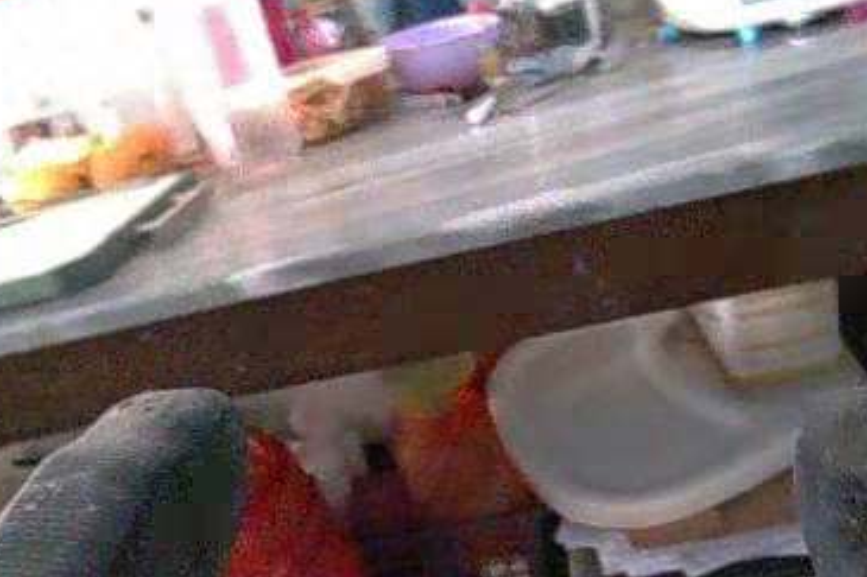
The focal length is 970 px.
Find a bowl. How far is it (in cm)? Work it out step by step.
Position in the image: (435, 55)
Edges: (393, 67), (495, 44)
Apparent size = √((495 - 393)² + (67 - 44)²) = 105 px
Actual size ≈ 10.7 cm
Depth = focal length · actual size / apparent size = 970 · 10.7 / 105 = 98.8 cm
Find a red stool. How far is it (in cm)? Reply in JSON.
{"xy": [293, 549], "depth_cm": 86.9}
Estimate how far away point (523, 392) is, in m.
1.198
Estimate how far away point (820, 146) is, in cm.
53.6
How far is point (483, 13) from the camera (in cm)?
109.8
